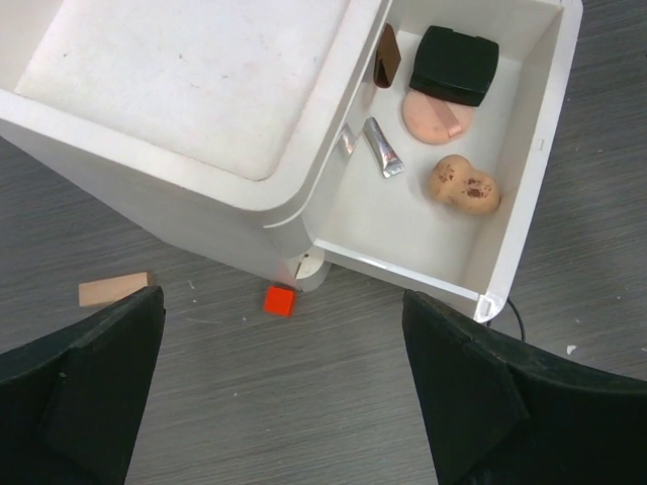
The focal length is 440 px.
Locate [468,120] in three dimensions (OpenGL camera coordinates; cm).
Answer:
(12.2, 10.3, -37.9)

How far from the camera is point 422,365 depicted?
0.130m

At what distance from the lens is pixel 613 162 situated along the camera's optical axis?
46.1cm

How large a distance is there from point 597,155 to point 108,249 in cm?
52.1

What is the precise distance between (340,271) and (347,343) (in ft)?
0.233

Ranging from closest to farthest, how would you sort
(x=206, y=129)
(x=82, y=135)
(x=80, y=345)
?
(x=80, y=345)
(x=82, y=135)
(x=206, y=129)

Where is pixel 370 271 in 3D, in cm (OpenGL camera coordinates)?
(3.4, -2.1, -32.4)

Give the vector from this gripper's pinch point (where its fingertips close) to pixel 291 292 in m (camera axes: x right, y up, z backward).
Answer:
(-0.017, -0.029, -0.266)

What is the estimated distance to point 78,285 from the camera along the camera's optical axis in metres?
0.449

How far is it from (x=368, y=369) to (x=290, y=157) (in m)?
0.272

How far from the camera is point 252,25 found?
0.238m

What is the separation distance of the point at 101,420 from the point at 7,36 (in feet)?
0.762

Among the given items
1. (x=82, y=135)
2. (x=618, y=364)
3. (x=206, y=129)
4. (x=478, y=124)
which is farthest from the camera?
(x=618, y=364)

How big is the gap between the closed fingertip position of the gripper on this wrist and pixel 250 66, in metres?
0.143

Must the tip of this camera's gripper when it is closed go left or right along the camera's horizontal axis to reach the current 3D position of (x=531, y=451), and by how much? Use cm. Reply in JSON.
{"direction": "right", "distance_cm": 4.8}

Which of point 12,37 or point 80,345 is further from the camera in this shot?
point 12,37

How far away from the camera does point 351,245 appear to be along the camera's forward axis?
0.365 meters

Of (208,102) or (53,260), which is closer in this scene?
(208,102)

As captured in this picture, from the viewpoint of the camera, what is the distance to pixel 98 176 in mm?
247

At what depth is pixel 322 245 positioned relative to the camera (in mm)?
299

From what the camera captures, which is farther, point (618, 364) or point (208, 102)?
point (618, 364)

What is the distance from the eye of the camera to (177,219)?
0.291m

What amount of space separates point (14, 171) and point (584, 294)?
2.061ft

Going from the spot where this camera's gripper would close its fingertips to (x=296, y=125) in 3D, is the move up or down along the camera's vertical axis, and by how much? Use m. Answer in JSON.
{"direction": "up", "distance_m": 0.076}

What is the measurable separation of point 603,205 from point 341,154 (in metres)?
0.319

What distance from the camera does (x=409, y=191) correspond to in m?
0.373

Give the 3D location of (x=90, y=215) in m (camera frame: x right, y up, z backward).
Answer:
(-0.261, 0.030, -0.468)
